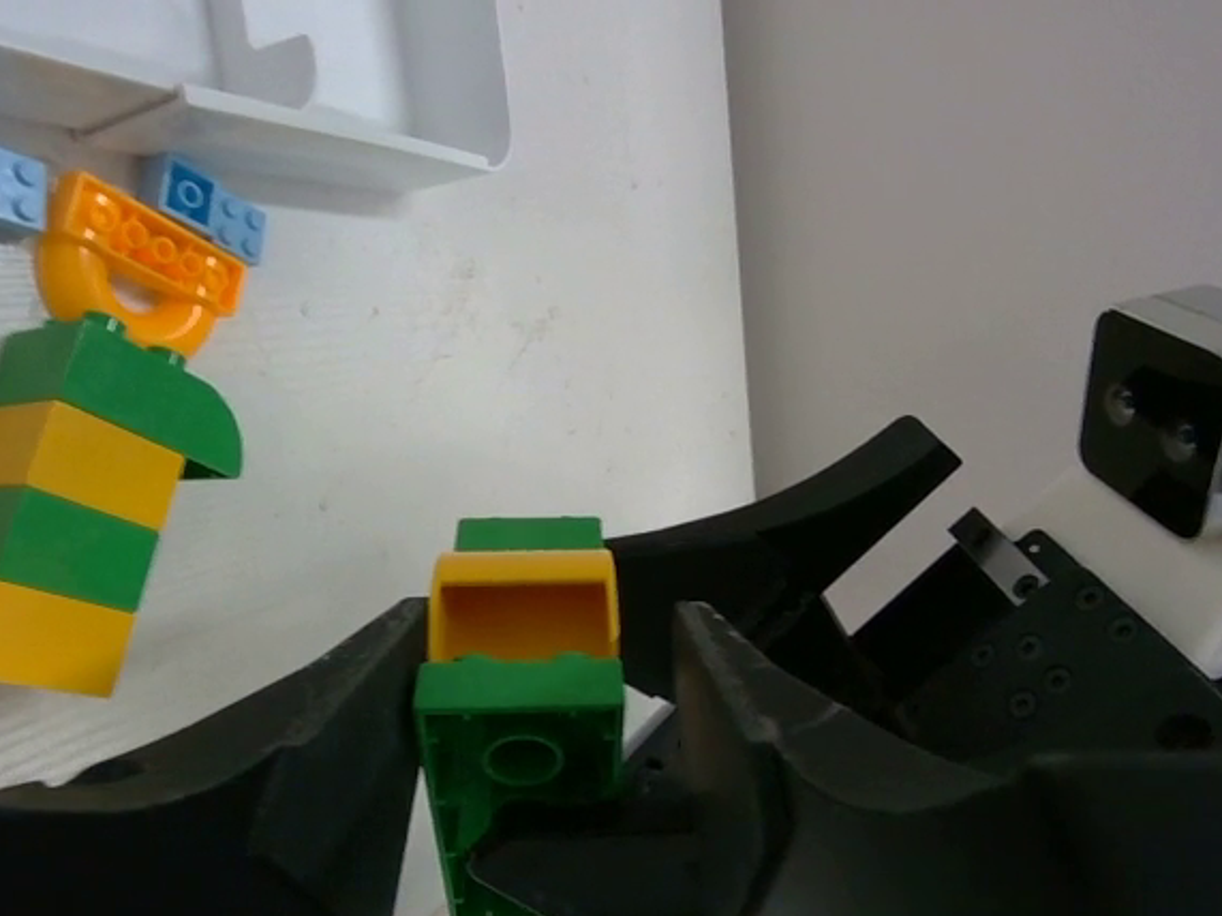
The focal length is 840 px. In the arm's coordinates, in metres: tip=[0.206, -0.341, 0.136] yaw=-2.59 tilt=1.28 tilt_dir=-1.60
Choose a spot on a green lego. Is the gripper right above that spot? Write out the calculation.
Green lego: pixel (84, 364)
Going straight down, the gripper lands at: (122, 600)
Error right in the picture ~ -0.029 m
Error up in the picture ~ 0.052 m
Picture right, in the arm's axes = (cos(yaw), sin(yaw)) = (cos(-2.59), sin(-2.59)) = (-0.852, -0.524)
Picture up, in the arm's axes = (-sin(yaw), cos(yaw)) = (0.524, -0.852)
Move = error right * picture right + error up * picture up = -0.029 * (-0.852, -0.524) + 0.052 * (0.524, -0.852) = (0.052, -0.029) m
New position = tip + move = (0.206, -0.341) + (0.052, -0.029) = (0.258, -0.370) m
Length of the move = sqrt(0.052**2 + (-0.029)**2) = 0.060 m
Lined up (within 0.02 m)? 0.060 >= 0.02, so no
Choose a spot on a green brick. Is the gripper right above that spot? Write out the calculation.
Green brick: pixel (512, 728)
Going straight down, the gripper lands at: (122, 600)
Error right in the picture ~ -0.021 m (as if seen from straight overhead; perspective puts the point's pixel right of the landing spot)
Error up in the picture ~ -0.015 m
Picture right, in the arm's axes = (cos(yaw), sin(yaw)) = (cos(-2.59), sin(-2.59)) = (-0.852, -0.524)
Picture up, in the arm's axes = (-sin(yaw), cos(yaw)) = (0.524, -0.852)
Move = error right * picture right + error up * picture up = -0.021 * (-0.852, -0.524) + (-0.015) * (0.524, -0.852) = (0.010, 0.024) m
New position = tip + move = (0.206, -0.341) + (0.010, 0.024) = (0.216, -0.317) m
Length of the move = sqrt(0.010**2 + 0.024**2) = 0.026 m
Lined up (within 0.02 m)? 0.026 >= 0.02, so no
